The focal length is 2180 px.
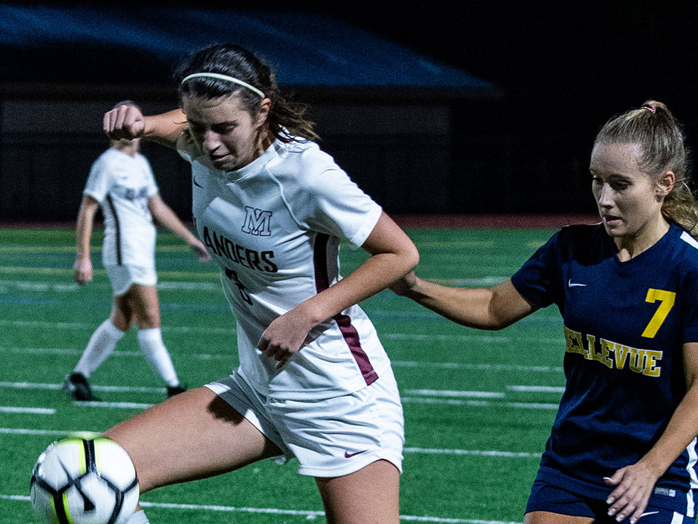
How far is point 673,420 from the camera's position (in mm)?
5961

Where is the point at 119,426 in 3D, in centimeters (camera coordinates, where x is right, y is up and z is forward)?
(-75, -53, 708)

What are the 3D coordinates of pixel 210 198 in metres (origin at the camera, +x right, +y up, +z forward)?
(-0.44, 0.20, 6.98)

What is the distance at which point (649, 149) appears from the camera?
618cm

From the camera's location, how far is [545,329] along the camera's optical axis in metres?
23.4

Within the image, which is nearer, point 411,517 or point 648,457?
point 648,457

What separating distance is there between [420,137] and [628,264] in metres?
54.0

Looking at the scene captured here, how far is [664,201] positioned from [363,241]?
0.91 metres

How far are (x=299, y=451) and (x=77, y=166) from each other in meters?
51.3

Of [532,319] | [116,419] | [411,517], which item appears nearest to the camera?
[411,517]

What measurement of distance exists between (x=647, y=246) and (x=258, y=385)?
1489 millimetres

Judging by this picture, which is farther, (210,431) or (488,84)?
(488,84)

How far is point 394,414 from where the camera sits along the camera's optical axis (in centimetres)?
706

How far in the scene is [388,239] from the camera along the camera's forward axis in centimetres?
658

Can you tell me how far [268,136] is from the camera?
22.6ft

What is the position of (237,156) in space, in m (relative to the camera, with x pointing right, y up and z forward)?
(-0.34, 0.32, 6.63)

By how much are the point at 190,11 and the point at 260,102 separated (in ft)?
216

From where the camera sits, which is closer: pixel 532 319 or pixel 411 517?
pixel 411 517

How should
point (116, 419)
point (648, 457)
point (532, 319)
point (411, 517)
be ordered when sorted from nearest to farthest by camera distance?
point (648, 457), point (411, 517), point (116, 419), point (532, 319)

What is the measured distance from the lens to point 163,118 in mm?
7624

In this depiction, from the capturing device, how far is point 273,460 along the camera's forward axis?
7.37 meters

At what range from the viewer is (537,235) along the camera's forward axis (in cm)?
4879

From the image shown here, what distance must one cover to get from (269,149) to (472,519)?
4.23 m
